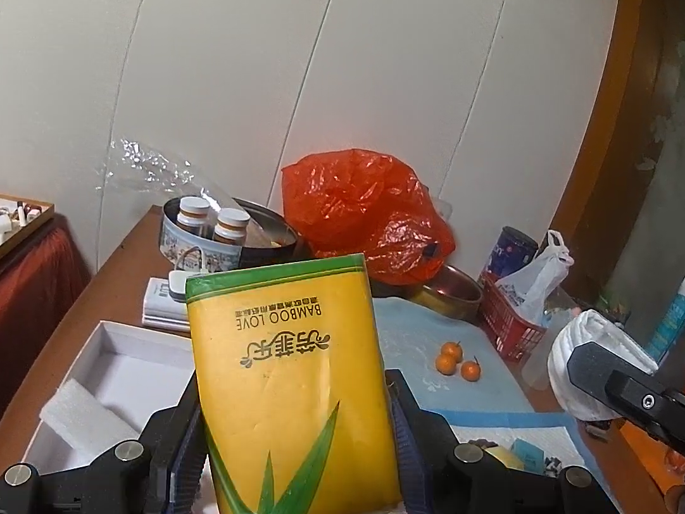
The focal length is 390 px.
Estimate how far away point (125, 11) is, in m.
0.621
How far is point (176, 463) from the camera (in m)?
0.073
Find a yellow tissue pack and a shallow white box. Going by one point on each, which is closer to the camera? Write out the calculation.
Yellow tissue pack: at (285, 342), depth ≈ 9.6 cm
Shallow white box: at (137, 370), depth ≈ 40.8 cm
Compare the depths: 9.6 < 40.8
Closer to the camera: yellow tissue pack
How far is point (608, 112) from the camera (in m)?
0.717
